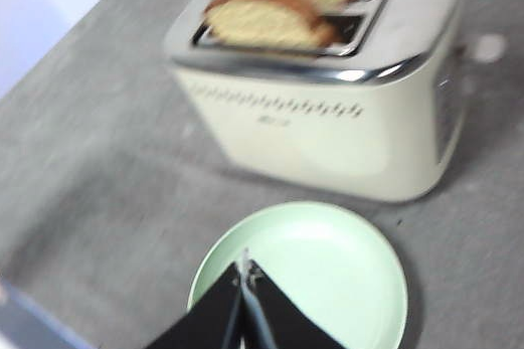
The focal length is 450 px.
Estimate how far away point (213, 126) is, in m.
0.476
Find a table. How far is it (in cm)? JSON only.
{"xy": [86, 158], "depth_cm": 66.7}
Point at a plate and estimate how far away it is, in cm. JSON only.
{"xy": [336, 279], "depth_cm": 42.4}
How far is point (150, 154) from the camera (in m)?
0.624
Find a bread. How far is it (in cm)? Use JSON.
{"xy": [268, 17], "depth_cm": 34.9}
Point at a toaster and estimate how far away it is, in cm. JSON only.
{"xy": [336, 128], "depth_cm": 36.9}
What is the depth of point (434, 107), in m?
0.358
